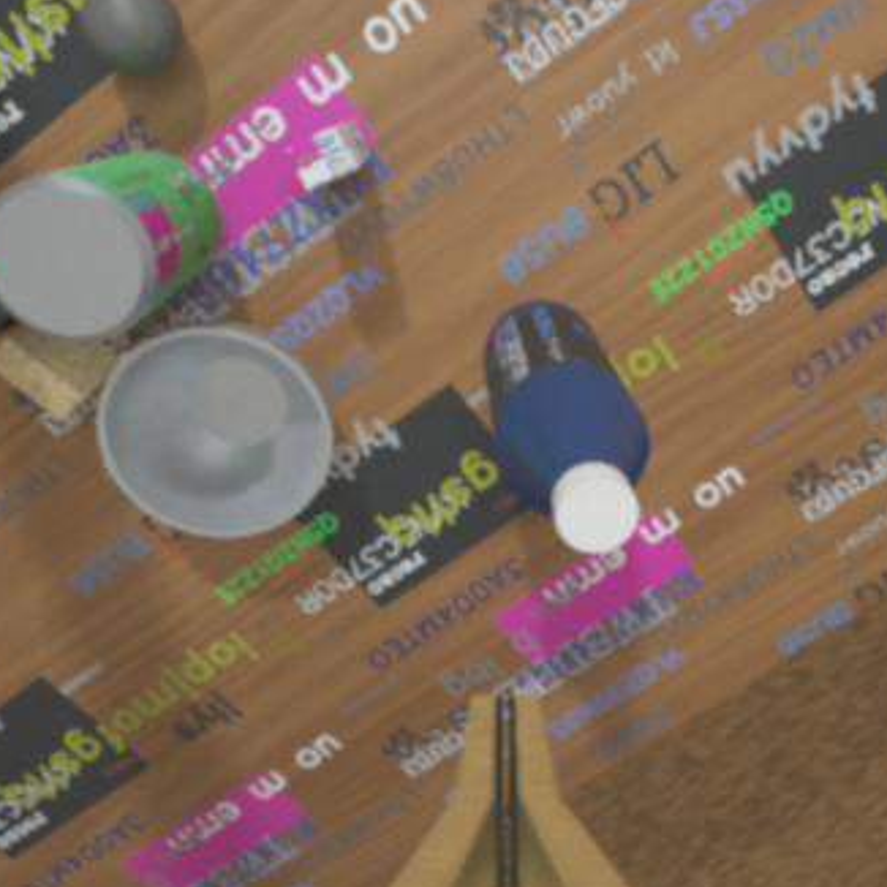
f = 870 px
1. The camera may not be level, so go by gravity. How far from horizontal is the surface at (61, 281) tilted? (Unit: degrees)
0
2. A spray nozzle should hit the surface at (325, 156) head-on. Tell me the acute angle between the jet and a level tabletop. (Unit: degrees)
90
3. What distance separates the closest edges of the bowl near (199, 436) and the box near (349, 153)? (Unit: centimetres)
8
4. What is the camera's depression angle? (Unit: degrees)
67
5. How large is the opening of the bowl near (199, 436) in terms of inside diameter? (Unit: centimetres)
11
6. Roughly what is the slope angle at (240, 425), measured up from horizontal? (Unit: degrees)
0
